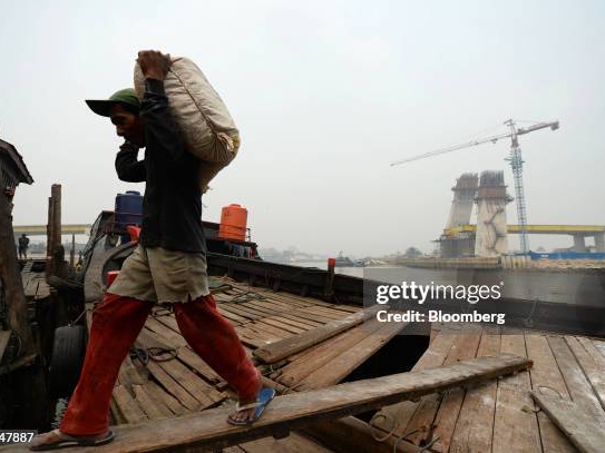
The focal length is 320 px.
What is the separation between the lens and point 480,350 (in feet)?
11.2

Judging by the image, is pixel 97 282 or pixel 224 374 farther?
pixel 97 282

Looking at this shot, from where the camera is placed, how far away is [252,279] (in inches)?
311

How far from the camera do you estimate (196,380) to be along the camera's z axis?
9.75 ft

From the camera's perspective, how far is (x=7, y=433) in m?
2.57

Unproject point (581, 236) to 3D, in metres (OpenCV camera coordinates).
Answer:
(59.87, 2.20, 69.07)

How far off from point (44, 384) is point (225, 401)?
448 cm

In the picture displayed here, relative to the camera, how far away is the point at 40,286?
354 inches

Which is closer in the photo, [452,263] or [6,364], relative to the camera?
[6,364]

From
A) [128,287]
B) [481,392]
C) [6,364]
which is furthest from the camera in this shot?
[6,364]

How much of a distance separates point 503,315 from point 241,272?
5.87 metres

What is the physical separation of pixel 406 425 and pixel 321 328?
76.3 inches

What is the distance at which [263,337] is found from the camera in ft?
13.2

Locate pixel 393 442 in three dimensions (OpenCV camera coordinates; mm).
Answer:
(534, 1266, 1876)

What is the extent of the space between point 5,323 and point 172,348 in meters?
2.78

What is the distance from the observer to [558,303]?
4550 mm

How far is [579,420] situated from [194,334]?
244cm

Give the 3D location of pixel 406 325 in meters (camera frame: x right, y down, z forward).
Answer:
(1.39, 1.33, 4.30)

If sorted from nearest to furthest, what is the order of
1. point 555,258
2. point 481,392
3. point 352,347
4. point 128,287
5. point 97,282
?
1. point 128,287
2. point 481,392
3. point 352,347
4. point 97,282
5. point 555,258

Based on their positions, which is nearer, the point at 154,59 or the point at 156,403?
the point at 154,59

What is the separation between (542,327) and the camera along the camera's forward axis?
180 inches

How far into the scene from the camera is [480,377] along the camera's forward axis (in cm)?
255

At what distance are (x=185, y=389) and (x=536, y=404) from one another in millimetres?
2754
